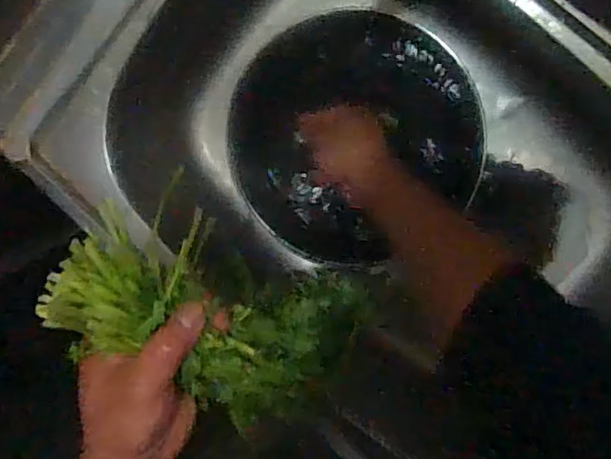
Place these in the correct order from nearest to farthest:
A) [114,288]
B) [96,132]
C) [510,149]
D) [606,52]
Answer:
[114,288] < [606,52] < [96,132] < [510,149]

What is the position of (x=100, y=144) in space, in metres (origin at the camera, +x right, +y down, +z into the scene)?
(-0.199, -0.085, 0.549)

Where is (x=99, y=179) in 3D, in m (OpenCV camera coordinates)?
(-0.199, -0.052, 0.555)

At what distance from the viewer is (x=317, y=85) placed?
0.56 m

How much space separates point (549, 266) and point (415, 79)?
0.866 ft

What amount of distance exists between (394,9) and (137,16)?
276 mm

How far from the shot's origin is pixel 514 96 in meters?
0.61

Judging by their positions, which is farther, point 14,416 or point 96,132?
point 14,416

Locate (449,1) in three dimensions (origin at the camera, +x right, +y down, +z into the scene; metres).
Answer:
(0.157, -0.250, 0.583)

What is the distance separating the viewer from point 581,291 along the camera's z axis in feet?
2.05

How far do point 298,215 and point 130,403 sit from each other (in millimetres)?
290

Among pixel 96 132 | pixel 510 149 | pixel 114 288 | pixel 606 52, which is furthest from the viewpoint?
pixel 510 149

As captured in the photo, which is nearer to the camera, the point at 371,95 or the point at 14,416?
the point at 371,95

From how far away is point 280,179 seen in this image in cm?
59.7

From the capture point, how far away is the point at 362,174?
589 mm

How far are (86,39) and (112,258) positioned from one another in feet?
0.89

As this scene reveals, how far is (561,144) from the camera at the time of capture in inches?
23.94

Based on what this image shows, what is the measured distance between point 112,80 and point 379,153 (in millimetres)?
273

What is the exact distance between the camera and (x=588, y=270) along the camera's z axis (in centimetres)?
61.9

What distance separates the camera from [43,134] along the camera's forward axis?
1.779ft

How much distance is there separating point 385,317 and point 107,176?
308 millimetres

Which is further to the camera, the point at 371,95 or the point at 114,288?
the point at 371,95

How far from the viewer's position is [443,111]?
21.41 inches
